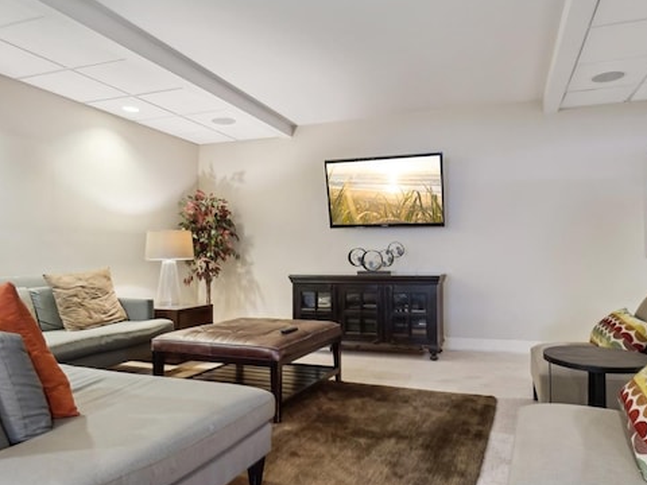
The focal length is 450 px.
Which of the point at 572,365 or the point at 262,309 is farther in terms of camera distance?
the point at 262,309

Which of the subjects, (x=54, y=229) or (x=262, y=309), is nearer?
(x=54, y=229)

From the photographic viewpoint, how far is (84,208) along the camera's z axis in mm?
4585

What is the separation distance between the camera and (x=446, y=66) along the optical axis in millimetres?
3772

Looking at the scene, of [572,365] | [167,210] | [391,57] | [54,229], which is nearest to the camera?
[572,365]

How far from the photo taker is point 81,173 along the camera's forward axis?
4568 millimetres

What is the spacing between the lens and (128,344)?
3.72m

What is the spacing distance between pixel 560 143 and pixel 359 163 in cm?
209

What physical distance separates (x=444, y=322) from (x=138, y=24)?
12.4ft

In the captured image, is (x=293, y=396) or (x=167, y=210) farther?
(x=167, y=210)

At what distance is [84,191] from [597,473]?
469 centimetres

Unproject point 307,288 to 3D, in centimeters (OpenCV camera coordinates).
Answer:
(-16, 50, 491)

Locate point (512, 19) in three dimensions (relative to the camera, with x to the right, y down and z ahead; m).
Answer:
(1.27, -1.49, 2.95)

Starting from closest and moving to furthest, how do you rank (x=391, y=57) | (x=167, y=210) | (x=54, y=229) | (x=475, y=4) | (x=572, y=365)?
(x=572, y=365) < (x=475, y=4) < (x=391, y=57) < (x=54, y=229) < (x=167, y=210)

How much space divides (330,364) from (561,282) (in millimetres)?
2438

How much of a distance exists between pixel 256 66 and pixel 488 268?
2.97 meters

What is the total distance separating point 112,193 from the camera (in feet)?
16.0

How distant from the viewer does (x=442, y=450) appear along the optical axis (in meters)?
2.26

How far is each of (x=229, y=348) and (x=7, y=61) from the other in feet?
9.05

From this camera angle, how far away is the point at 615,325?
2.56 meters

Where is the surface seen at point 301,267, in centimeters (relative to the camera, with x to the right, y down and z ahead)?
(-26, 30, 553)

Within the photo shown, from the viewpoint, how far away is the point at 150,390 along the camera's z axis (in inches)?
76.3

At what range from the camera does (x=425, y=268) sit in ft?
16.1
